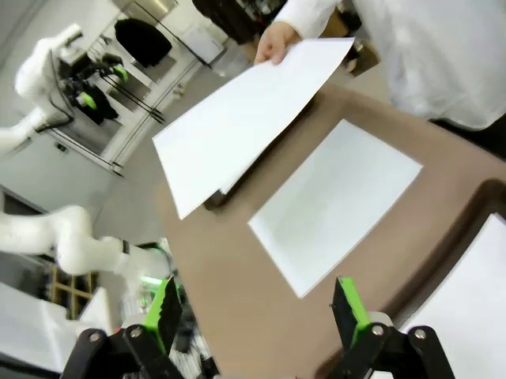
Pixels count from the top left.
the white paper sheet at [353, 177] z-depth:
19 in
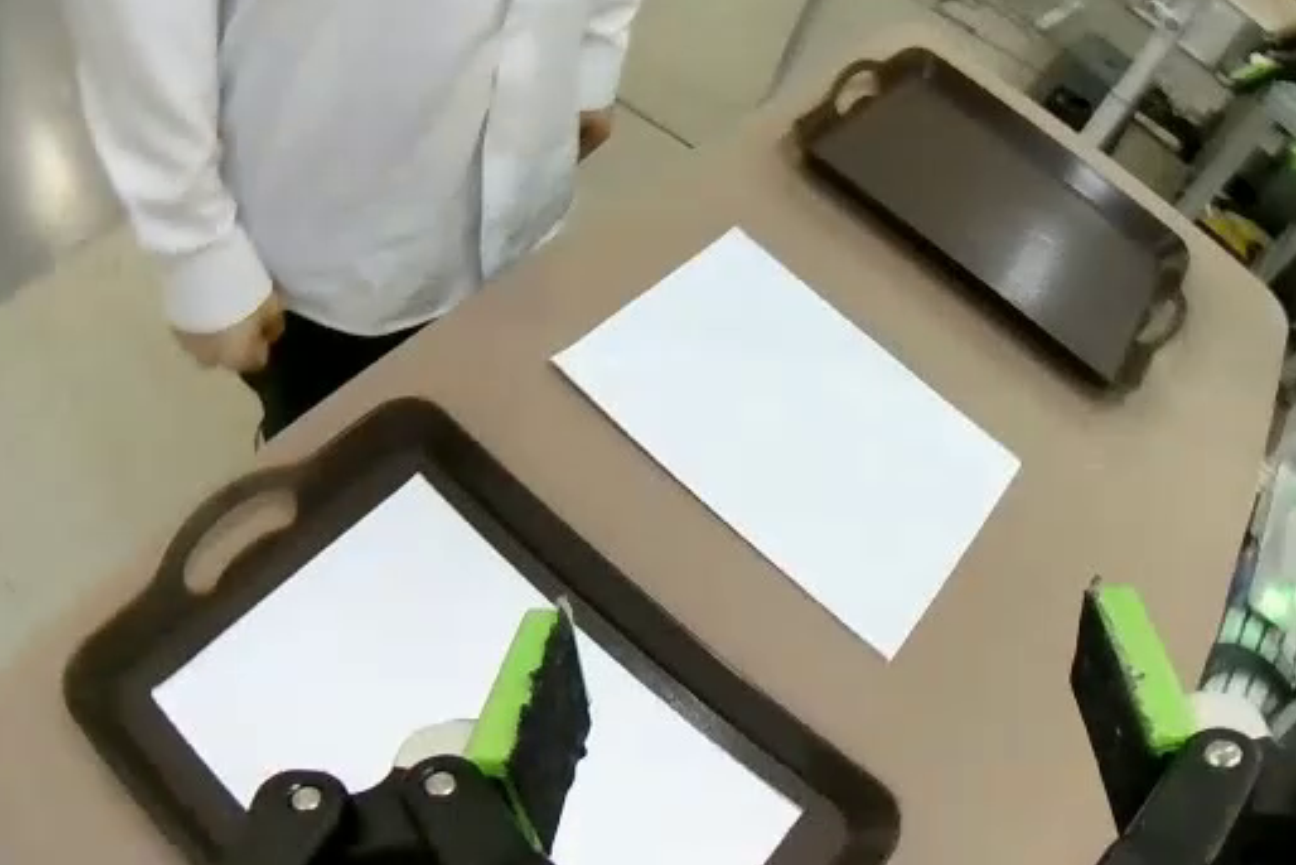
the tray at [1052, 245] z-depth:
34 in
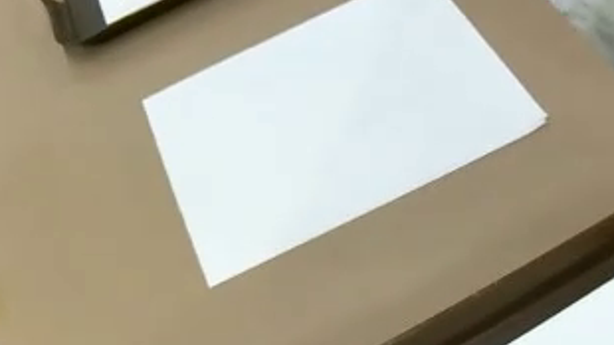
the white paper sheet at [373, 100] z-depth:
23 in
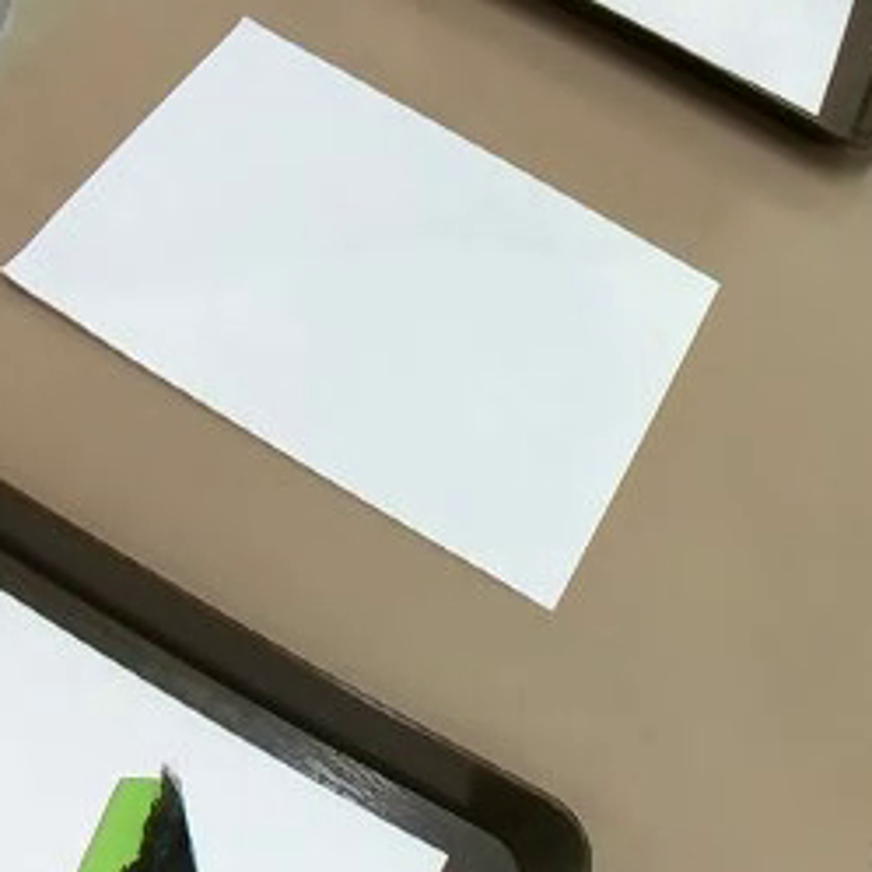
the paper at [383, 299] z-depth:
24 in
